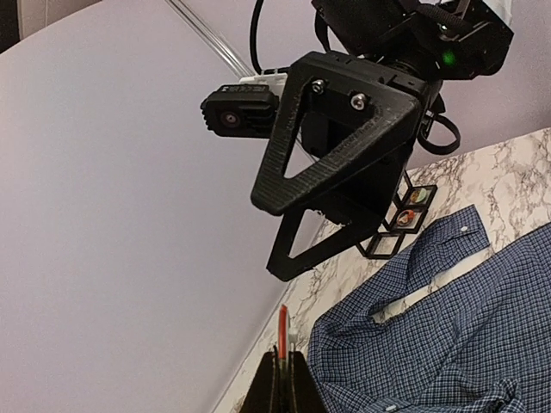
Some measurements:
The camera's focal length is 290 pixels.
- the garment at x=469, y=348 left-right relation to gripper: Right
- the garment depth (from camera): 30.1 cm
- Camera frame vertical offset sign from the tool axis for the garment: Down
